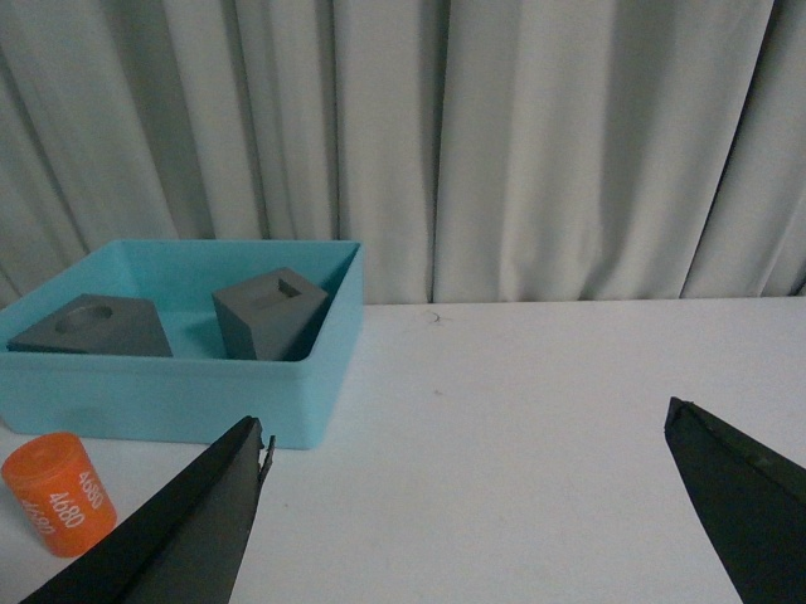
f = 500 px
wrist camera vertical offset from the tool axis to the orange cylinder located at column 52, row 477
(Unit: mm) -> 191 millimeters down
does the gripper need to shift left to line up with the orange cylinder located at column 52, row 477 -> yes
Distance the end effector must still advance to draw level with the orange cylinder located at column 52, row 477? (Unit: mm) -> 151 millimeters
